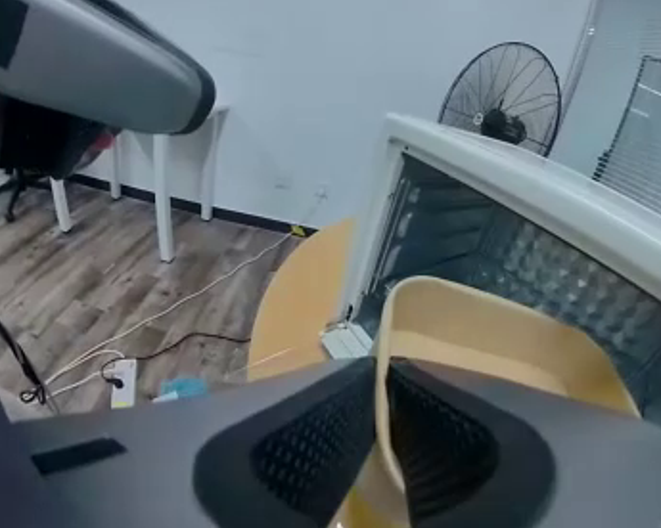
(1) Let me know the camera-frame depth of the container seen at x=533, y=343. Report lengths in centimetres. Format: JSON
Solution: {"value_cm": 15.5}
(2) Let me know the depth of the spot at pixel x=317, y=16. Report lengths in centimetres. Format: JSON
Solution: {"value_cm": 123.8}
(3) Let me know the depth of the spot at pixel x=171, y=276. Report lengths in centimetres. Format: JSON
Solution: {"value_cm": 143.3}
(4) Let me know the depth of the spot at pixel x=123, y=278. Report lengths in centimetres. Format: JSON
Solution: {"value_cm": 135.1}
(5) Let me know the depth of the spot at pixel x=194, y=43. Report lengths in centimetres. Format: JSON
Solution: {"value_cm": 136.3}
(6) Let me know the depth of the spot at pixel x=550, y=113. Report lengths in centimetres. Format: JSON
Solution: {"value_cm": 95.8}
